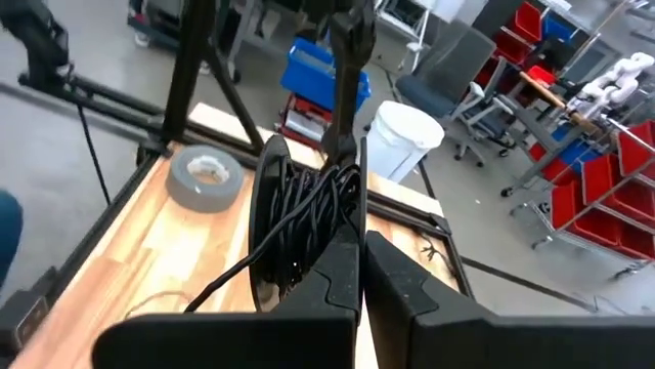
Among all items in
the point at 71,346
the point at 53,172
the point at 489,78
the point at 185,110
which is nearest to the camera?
the point at 71,346

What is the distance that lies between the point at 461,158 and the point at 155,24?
3.133 meters

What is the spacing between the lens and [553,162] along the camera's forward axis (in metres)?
3.182

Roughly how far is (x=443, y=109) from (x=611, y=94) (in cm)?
149.5

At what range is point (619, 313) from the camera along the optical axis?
108.87 inches

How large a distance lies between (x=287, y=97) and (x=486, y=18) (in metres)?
2.735

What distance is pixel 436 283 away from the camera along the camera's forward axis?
7.0cm

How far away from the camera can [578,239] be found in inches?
113.49

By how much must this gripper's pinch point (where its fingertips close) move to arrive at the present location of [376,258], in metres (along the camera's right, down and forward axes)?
(0.001, 0.000, -0.026)

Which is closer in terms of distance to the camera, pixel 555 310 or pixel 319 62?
pixel 319 62

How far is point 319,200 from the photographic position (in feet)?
0.399

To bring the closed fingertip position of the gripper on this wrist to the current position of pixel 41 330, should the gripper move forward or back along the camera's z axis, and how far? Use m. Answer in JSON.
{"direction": "forward", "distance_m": 0.272}

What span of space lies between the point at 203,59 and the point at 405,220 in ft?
1.951

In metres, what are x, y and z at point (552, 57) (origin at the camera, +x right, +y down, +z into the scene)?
(2.700, -1.550, 3.967)

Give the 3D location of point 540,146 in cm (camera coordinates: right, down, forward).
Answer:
(223.2, -42.2, 346.2)

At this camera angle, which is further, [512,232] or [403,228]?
[512,232]

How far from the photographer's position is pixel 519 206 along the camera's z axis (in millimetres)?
3218

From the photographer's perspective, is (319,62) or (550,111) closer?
(319,62)

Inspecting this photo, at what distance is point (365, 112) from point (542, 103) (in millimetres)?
2229

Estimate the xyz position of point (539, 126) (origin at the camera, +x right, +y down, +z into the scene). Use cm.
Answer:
(218.4, -61.6, 340.4)

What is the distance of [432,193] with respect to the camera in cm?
279.6

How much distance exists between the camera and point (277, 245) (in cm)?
11.3

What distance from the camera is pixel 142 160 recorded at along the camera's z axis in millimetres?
637

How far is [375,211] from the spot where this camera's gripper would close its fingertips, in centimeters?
73.6

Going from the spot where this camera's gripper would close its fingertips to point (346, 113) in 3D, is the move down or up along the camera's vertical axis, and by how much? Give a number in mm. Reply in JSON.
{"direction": "up", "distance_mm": 160}

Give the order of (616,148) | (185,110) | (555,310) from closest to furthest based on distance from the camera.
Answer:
(185,110)
(555,310)
(616,148)

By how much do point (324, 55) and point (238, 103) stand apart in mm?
1772
